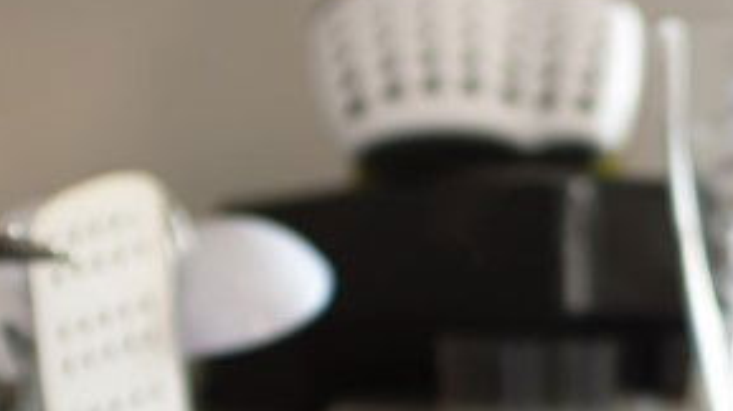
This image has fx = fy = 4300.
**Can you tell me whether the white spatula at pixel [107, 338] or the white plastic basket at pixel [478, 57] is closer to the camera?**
white spatula

